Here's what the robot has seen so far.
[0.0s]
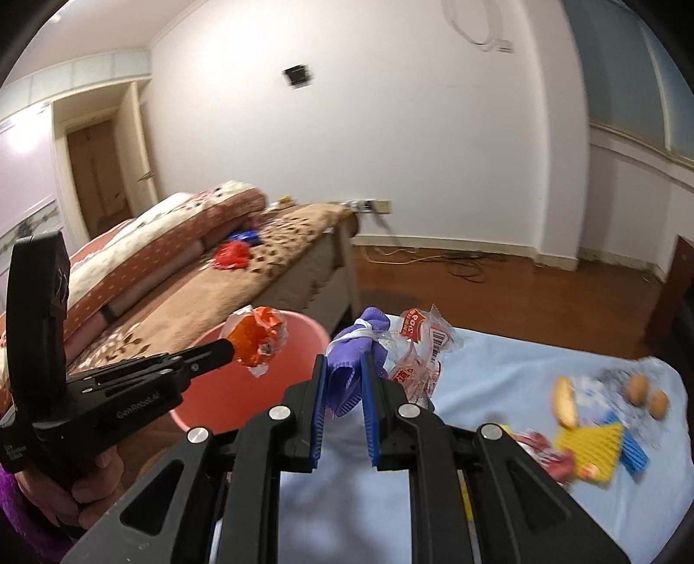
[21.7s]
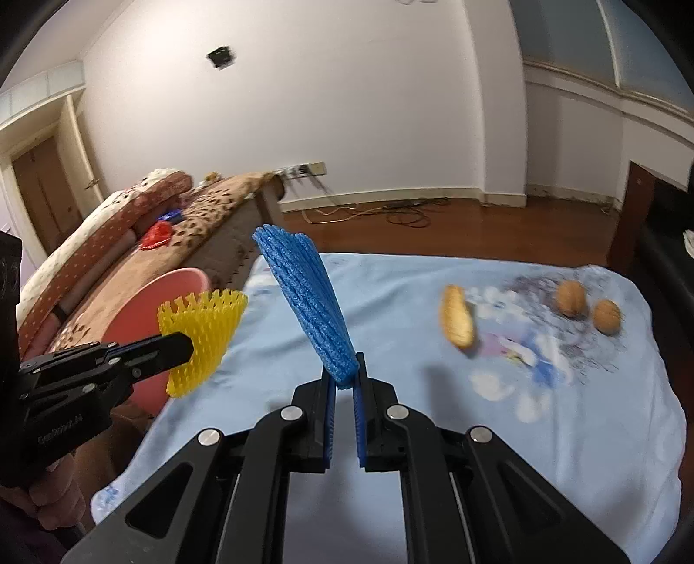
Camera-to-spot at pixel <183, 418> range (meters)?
0.20 m.

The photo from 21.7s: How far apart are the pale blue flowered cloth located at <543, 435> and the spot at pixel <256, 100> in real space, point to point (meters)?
1.95 m.

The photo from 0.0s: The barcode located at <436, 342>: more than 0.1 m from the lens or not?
Yes.

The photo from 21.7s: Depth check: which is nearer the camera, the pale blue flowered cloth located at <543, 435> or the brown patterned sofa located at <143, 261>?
The pale blue flowered cloth.

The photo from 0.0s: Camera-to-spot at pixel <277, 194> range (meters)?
1.97 m.

